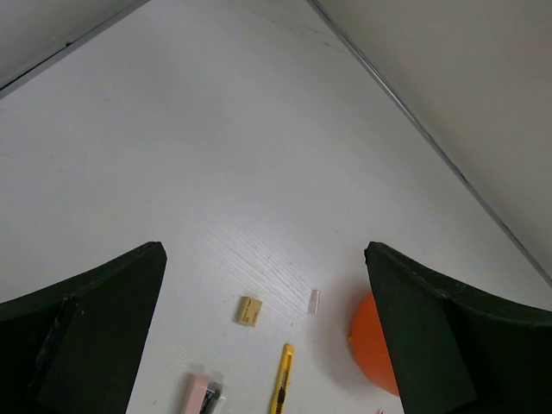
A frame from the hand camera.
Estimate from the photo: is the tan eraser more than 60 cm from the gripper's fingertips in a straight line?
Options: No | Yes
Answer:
No
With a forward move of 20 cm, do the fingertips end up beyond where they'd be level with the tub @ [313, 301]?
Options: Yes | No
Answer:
Yes
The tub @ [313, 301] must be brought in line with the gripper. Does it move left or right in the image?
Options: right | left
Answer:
left
